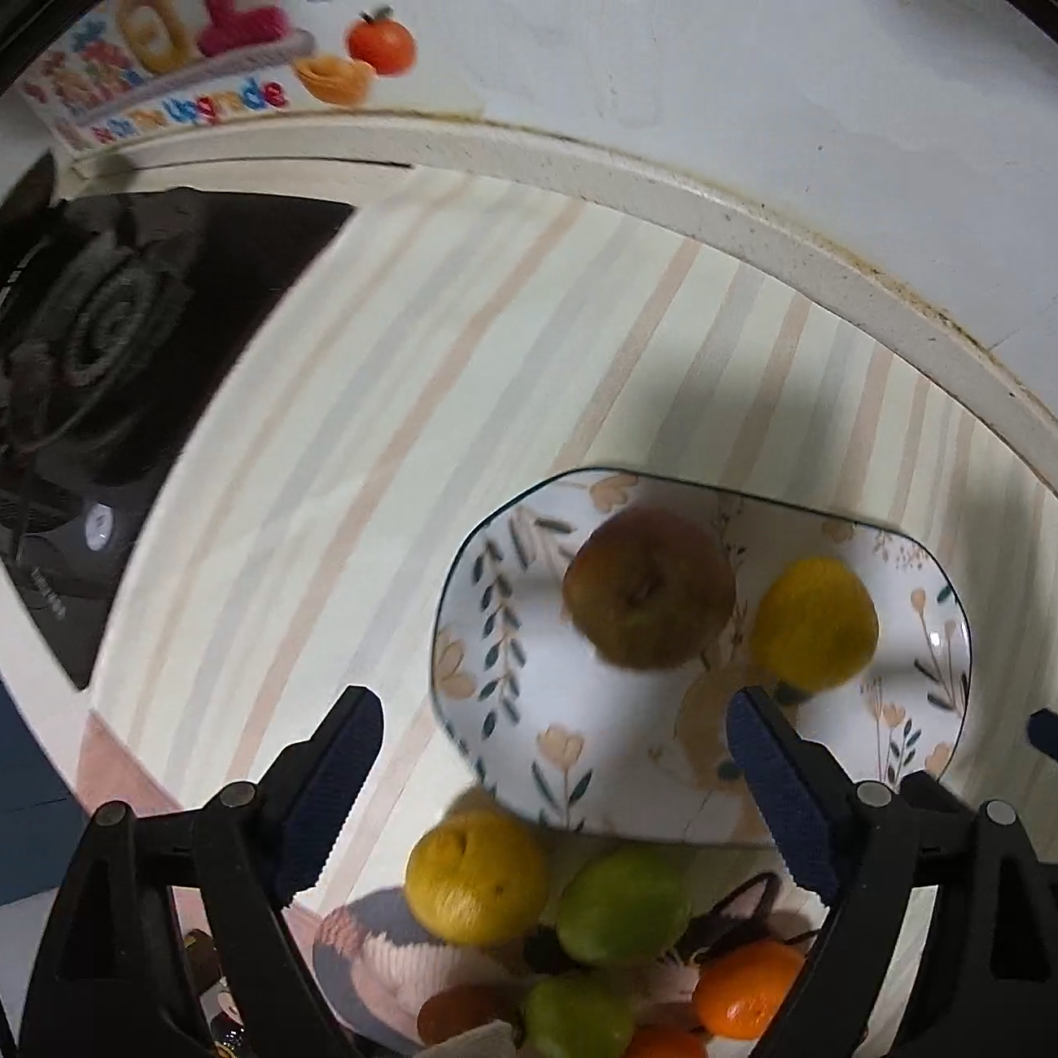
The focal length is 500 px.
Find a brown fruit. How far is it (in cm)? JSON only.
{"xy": [650, 589], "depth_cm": 16.9}
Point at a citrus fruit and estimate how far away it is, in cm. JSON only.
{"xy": [478, 872], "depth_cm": 16.1}
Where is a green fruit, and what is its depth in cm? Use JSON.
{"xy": [622, 909], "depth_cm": 16.4}
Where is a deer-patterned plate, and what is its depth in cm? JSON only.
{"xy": [582, 744], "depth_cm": 21.3}
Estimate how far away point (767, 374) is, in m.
0.252
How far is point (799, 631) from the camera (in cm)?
17.5
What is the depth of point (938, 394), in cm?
25.0
